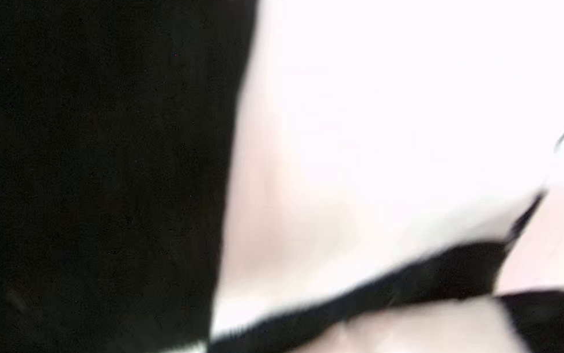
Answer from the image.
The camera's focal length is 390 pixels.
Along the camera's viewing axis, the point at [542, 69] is 16.8 centimetres out.
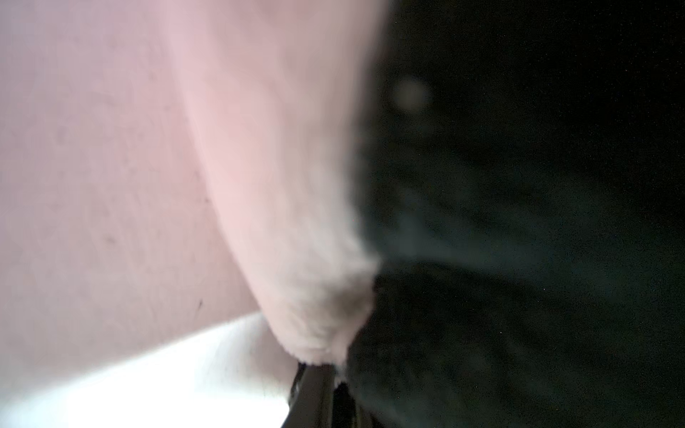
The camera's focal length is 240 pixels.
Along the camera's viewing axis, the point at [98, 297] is 6.1 centimetres out.
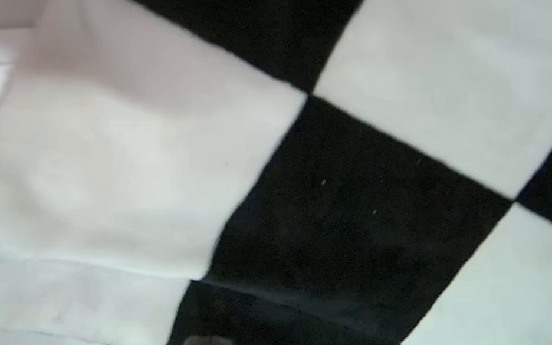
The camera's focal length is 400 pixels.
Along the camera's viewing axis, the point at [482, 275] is 27.3 centimetres out.
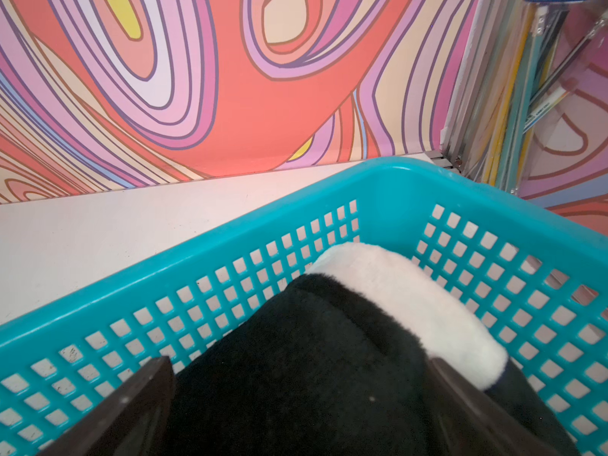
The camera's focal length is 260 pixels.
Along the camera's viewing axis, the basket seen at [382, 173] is 18.0 centimetres out.
